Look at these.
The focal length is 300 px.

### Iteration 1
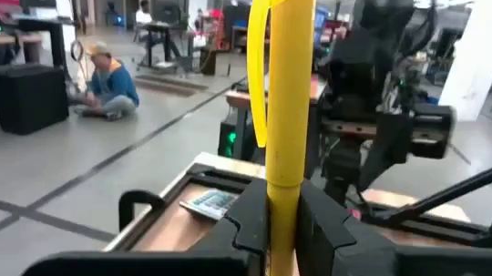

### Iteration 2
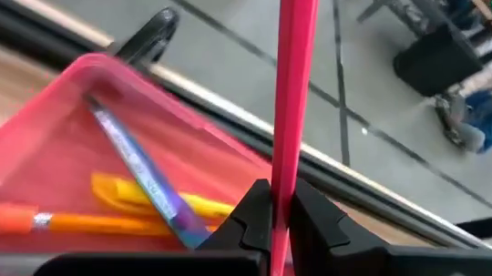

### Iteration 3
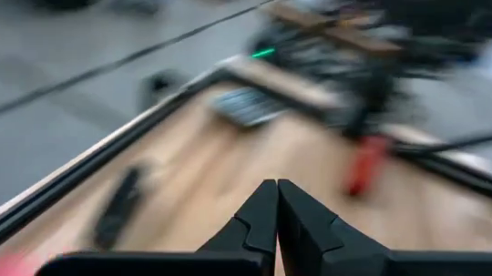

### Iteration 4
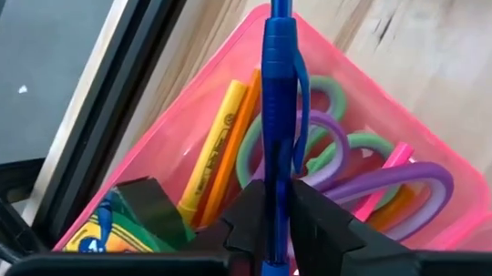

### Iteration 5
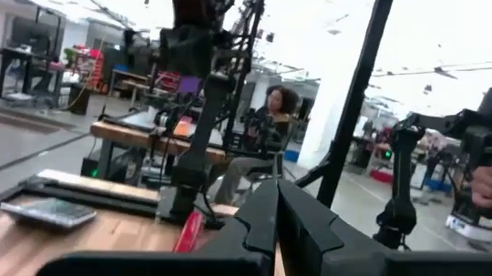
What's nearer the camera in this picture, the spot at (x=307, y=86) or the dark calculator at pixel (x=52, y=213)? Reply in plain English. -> Of the spot at (x=307, y=86) and the dark calculator at pixel (x=52, y=213), the one in front from the camera's view is the dark calculator at pixel (x=52, y=213).
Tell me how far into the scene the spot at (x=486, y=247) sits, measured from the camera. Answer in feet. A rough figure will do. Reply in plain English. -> The camera sees the spot at (x=486, y=247) at a depth of 14 ft.
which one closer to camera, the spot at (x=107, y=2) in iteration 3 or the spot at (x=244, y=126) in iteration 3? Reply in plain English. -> Comparing the spot at (x=107, y=2) in iteration 3 with the spot at (x=244, y=126) in iteration 3, the nearer to the camera is the spot at (x=244, y=126) in iteration 3.
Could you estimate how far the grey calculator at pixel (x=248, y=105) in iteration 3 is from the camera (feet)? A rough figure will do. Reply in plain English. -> Measured from the camera, the grey calculator at pixel (x=248, y=105) in iteration 3 is 2 ft away.
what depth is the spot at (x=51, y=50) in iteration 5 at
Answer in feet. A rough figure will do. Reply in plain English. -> The spot at (x=51, y=50) in iteration 5 sits 17 ft from the camera.
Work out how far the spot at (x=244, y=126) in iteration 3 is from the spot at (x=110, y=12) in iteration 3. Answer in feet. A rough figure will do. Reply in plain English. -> Measured in 3D, the distance from the spot at (x=244, y=126) in iteration 3 to the spot at (x=110, y=12) in iteration 3 is 11 ft.
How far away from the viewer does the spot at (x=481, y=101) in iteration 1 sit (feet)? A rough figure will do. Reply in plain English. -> The spot at (x=481, y=101) in iteration 1 is at a depth of 15 ft.
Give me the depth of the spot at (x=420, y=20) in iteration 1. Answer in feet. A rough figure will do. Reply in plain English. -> The estimated depth of the spot at (x=420, y=20) in iteration 1 from the camera is 1 ft.
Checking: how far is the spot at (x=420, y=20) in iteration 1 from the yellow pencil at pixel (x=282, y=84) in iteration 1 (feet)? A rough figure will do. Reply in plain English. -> distance from the spot at (x=420, y=20) in iteration 1 to the yellow pencil at pixel (x=282, y=84) in iteration 1 is roughly 1 ft
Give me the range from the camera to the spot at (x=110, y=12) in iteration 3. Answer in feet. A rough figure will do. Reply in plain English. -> The camera is separated from the spot at (x=110, y=12) in iteration 3 by 11 ft.
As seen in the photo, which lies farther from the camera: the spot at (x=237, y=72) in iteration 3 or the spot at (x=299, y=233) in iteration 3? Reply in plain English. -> Measured from the camera, the farther of the spot at (x=237, y=72) in iteration 3 and the spot at (x=299, y=233) in iteration 3 is the spot at (x=237, y=72) in iteration 3.
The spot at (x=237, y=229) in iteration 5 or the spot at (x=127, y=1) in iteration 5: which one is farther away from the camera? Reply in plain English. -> Comparing the spot at (x=237, y=229) in iteration 5 with the spot at (x=127, y=1) in iteration 5, the object at greater depth is the spot at (x=127, y=1) in iteration 5.
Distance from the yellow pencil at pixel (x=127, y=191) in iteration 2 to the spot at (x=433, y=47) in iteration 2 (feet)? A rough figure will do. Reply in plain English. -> Between the spot at (x=433, y=47) in iteration 2 and the yellow pencil at pixel (x=127, y=191) in iteration 2, the distance is 11 ft.
